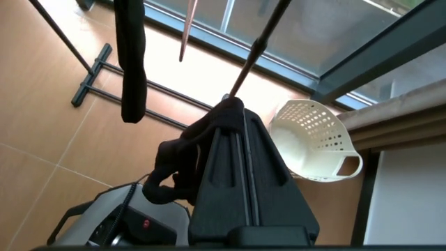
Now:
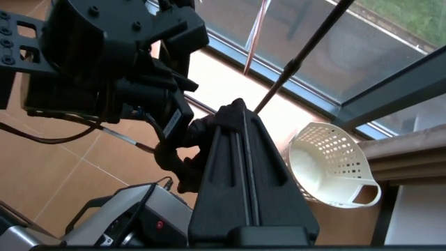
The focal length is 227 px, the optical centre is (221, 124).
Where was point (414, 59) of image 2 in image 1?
[389, 23]
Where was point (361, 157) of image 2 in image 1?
[342, 129]
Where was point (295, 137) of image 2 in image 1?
[275, 117]
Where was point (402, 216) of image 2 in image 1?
[384, 182]
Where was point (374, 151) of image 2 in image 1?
[354, 122]
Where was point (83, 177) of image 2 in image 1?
[61, 184]
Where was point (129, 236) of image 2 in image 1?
[117, 238]
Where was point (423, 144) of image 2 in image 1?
[400, 110]
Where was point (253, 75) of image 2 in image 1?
[227, 56]
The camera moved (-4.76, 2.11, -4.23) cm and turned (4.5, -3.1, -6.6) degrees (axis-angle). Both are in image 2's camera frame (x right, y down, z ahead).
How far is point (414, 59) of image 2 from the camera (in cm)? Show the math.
Same point in image 1: (389, 23)
Lens distortion: small
Without the rotation = (389, 23) rotated by (-4.5, 3.1, 6.6) degrees = (413, 60)
Shift in x = 413 − 414 = -1 px, too small to triangulate
Estimated depth ≈ 96.2 cm
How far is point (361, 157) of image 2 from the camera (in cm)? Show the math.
Same point in image 1: (342, 129)
Lens distortion: small
Without the rotation = (342, 129) rotated by (-4.5, 3.1, 6.6) degrees = (357, 162)
Shift in y = 162 − 157 = 5 px, too small to triangulate
Estimated depth ≈ 110.2 cm
